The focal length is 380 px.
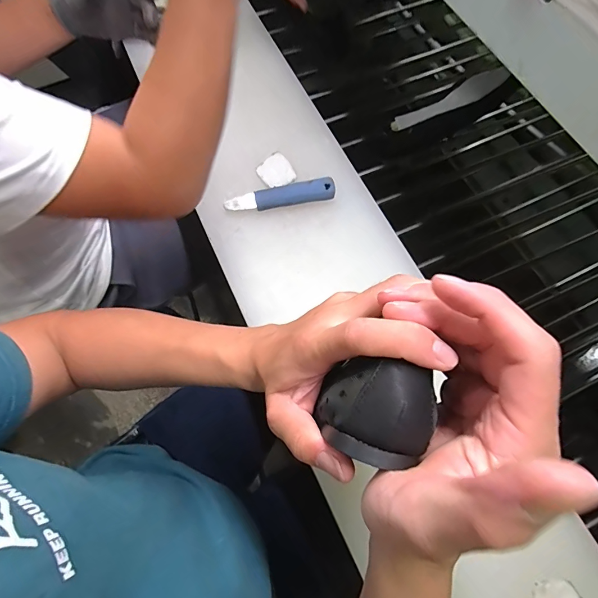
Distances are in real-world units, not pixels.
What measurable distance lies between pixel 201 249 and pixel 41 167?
1.412ft

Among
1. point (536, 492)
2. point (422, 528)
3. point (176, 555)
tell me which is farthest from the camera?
point (176, 555)

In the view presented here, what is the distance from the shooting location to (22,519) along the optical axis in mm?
226

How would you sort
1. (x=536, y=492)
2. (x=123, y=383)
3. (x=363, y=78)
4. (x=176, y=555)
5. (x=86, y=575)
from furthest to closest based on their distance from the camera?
(x=363, y=78), (x=123, y=383), (x=176, y=555), (x=86, y=575), (x=536, y=492)

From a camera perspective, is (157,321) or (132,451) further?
(132,451)

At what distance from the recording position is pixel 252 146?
0.54 meters

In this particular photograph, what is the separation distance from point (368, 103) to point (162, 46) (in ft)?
1.49

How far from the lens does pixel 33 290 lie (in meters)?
0.55

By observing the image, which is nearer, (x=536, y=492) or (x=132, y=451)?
(x=536, y=492)

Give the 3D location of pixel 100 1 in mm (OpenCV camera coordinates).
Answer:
(-270, -404, 510)

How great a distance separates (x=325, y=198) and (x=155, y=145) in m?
0.26

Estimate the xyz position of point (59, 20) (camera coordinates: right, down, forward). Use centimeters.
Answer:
(-34.7, -40.5, 54.5)

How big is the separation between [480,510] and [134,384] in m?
0.34

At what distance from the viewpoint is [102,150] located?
32.8cm

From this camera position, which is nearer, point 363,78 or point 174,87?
point 174,87

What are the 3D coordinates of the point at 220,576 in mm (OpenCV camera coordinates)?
(-68, 240, 325)

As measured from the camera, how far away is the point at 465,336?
0.19 meters

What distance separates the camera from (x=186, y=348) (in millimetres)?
332

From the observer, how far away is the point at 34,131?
1.004ft

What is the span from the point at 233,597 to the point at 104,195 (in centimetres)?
37.4

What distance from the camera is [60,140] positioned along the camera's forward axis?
0.32 meters

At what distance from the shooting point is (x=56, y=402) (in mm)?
1168

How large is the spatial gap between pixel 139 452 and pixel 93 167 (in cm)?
38.3
